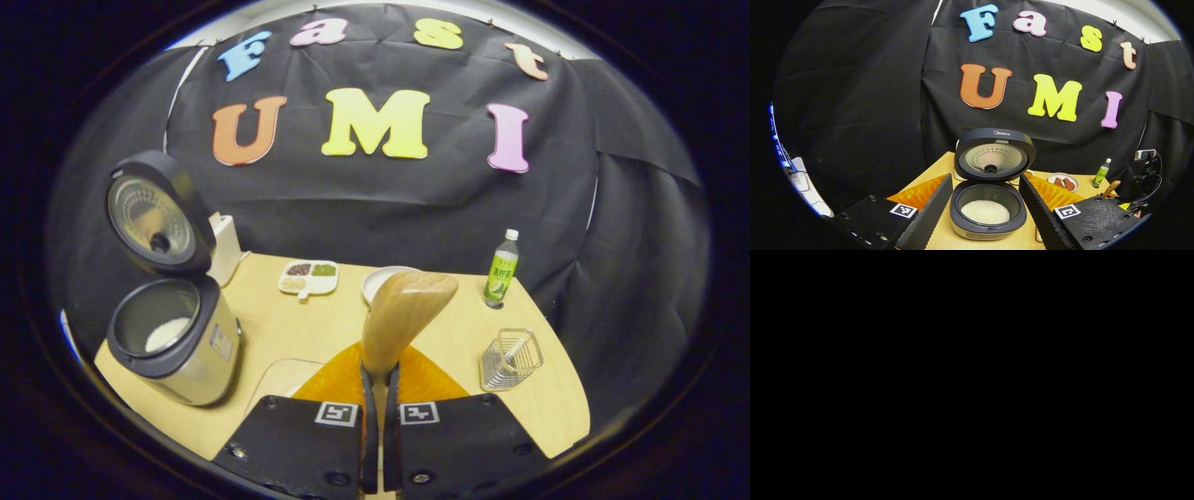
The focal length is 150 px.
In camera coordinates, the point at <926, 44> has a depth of 796 mm.
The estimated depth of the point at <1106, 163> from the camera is 508 mm.
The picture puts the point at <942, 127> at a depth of 976 mm.
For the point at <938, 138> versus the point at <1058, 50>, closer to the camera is the point at <1058, 50>.
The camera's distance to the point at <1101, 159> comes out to 763 mm.
